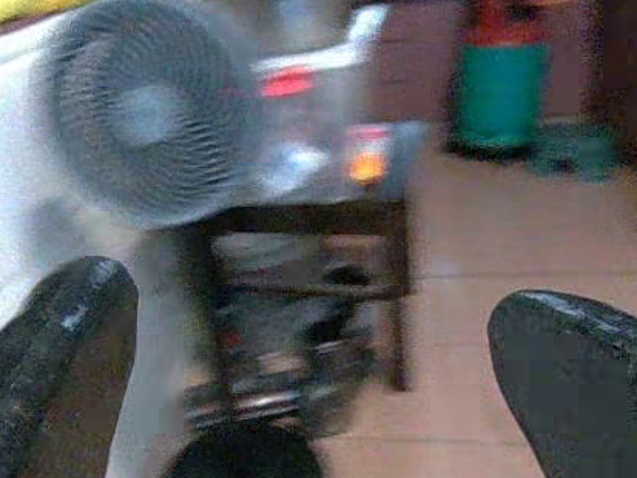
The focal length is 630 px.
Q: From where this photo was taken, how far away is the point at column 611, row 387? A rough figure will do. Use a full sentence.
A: The point at column 611, row 387 has a depth from the camera of 7 cm.
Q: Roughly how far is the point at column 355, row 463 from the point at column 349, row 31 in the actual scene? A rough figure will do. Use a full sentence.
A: The 3D distance between the point at column 355, row 463 and the point at column 349, row 31 comes to 70 cm.
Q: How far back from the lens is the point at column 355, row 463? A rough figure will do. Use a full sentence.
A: From the viewpoint of this photo, the point at column 355, row 463 is 106 cm away.
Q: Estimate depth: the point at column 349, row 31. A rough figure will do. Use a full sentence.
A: The z-distance from the camera to the point at column 349, row 31 is 97 cm.
